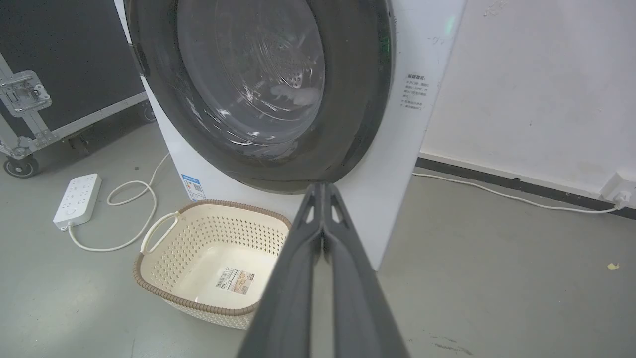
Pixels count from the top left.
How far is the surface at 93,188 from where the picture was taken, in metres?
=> 0.832 metres or so.
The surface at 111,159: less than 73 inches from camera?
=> Yes.
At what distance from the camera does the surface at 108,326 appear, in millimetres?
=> 516 millimetres.
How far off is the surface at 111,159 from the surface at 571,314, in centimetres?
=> Somewhere around 161.1 centimetres.
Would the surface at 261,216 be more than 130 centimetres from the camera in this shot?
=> No.
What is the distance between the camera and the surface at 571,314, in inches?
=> Somewhere near 21.1 inches.
